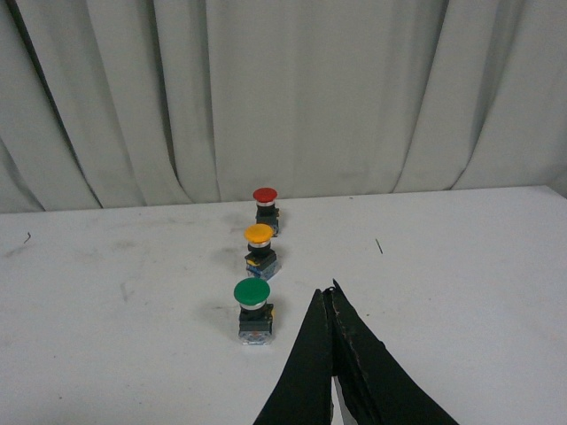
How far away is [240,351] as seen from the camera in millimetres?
395

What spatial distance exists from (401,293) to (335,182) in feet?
0.866

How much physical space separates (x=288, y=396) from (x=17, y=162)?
71.4cm

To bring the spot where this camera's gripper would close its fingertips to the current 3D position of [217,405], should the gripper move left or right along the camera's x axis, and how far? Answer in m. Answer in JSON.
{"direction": "left", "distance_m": 0.073}

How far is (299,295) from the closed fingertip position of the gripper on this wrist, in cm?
37.6

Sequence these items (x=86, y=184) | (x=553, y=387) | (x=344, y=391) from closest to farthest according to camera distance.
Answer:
(x=344, y=391), (x=553, y=387), (x=86, y=184)

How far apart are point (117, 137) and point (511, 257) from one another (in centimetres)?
64.8

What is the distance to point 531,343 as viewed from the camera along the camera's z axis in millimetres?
395

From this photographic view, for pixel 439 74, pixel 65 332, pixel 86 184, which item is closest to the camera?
pixel 65 332

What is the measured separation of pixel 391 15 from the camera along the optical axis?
19.62 inches

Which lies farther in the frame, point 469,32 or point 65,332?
point 469,32

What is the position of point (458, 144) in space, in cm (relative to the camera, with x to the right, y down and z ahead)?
(31.1, -12.9, 62.5)

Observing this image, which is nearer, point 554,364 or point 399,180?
point 554,364

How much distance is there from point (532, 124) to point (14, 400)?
826mm

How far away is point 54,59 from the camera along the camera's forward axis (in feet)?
1.640

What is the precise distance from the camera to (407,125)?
1.982 ft

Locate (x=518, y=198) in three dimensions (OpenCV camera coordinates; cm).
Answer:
(44.5, -3.4, 66.3)

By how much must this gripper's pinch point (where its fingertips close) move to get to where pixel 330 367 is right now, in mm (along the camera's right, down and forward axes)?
(1, 7, -30)

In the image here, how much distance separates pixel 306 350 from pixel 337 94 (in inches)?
21.25

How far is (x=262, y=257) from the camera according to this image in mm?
474

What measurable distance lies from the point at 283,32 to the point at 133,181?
361 mm

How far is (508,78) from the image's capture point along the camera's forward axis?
55.4cm

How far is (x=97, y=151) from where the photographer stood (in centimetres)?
59.0

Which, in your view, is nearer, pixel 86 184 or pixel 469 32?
pixel 469 32

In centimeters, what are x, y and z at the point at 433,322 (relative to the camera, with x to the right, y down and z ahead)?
(18.0, 12.7, 42.2)

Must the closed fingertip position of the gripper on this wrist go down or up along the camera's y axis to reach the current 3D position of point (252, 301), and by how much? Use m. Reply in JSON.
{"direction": "down", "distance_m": 0.063}

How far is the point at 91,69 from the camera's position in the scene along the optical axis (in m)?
0.521
